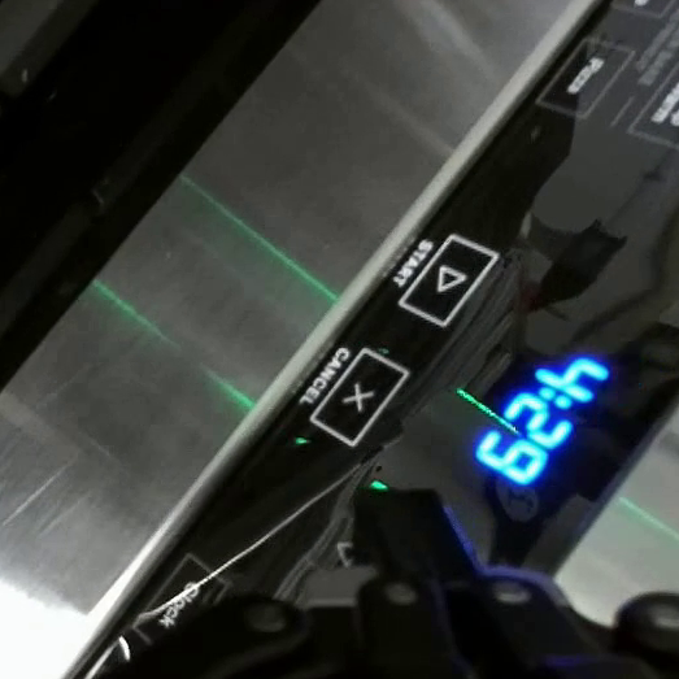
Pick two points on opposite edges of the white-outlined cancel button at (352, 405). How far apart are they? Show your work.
Actual span ~ 1.9 cm
Opposite edges: (331, 435), (387, 358)
Span in pixels = sqrt((387 - 331)**2 + (435 - 358)**2) = 95 px
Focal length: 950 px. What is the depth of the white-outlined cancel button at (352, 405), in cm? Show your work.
Distance = focal length * actual span / span in pixels = 950 * 1.9 / 95 = 19.0 cm
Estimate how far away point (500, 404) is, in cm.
18.1
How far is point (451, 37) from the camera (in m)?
0.216
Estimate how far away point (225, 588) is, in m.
0.186
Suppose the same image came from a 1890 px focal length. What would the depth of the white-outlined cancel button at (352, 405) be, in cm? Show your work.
Distance = focal length * actual span / span in pixels = 1890 * 1.9 / 95 = 37.8 cm
